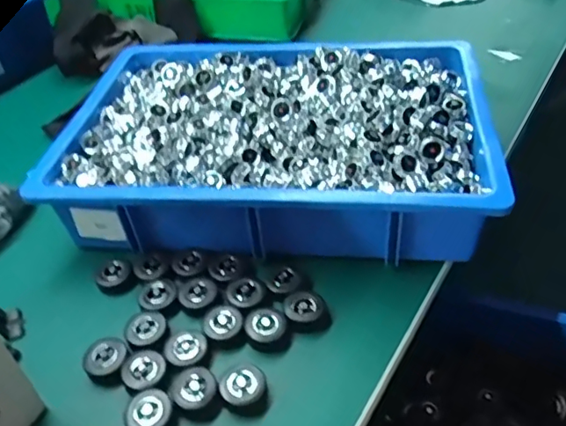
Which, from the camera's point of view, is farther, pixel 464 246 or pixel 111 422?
pixel 464 246

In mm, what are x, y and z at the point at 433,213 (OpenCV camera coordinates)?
(128, 0, 464)

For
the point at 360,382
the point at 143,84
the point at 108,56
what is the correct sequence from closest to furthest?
the point at 360,382, the point at 143,84, the point at 108,56

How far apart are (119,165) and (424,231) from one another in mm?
296

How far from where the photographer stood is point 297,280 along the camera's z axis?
51.1 centimetres

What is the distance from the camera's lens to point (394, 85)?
584mm

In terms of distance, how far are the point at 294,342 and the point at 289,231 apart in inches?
3.94

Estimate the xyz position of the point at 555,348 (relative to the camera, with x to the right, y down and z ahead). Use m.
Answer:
(0.341, 0.169, 0.684)

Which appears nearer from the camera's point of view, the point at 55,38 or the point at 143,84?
the point at 143,84

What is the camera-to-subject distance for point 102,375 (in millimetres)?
453

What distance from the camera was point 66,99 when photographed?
2.640ft

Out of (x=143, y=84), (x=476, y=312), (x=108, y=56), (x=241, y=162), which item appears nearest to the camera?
(x=241, y=162)

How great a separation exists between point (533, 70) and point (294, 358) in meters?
0.59

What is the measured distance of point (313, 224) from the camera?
49.6cm

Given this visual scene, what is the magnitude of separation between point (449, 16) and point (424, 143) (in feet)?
1.69

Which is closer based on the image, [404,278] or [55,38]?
[404,278]

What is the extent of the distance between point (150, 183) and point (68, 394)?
0.638ft

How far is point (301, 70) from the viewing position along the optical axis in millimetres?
616

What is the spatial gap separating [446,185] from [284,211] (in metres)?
0.15

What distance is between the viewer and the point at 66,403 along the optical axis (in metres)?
0.45

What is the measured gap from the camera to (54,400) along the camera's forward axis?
1.476ft

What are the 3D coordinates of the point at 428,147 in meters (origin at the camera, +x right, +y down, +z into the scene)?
(0.137, -0.062, 0.514)

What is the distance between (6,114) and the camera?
0.79m
